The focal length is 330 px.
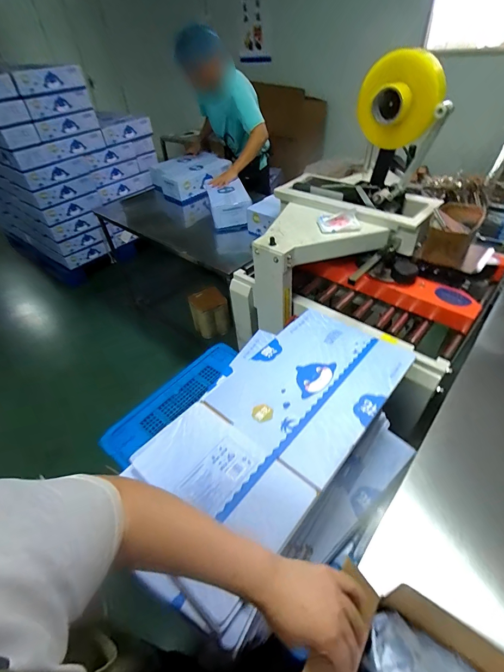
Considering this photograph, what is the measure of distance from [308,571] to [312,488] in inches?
8.20

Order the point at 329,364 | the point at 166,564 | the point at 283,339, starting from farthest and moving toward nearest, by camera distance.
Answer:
the point at 283,339
the point at 329,364
the point at 166,564

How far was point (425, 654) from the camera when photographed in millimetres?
403

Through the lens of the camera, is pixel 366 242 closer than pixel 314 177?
Yes

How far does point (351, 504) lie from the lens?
840 mm

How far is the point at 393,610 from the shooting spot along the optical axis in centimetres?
43.7

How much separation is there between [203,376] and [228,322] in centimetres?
114.6

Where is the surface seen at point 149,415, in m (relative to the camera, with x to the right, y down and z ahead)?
(-0.382, 0.297, 1.226)

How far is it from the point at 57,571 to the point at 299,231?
3.455 feet

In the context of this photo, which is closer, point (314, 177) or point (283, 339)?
point (283, 339)

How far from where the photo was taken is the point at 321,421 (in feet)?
2.218

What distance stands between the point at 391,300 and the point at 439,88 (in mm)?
625

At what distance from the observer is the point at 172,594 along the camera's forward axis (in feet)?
1.681

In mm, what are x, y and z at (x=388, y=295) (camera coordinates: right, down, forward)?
(495, -146, 1192)

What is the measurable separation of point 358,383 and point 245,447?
0.975 ft

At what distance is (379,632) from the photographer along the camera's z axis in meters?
0.429

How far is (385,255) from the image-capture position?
1.071 meters

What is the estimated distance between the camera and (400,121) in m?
0.983

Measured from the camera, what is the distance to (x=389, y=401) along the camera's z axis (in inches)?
38.90

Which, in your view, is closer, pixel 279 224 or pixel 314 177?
pixel 279 224

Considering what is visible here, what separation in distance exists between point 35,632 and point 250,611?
0.406 meters

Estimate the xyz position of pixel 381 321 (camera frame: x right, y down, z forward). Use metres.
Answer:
(0.436, -0.049, 1.103)

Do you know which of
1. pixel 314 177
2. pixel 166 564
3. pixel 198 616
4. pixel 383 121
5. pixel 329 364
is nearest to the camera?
pixel 166 564
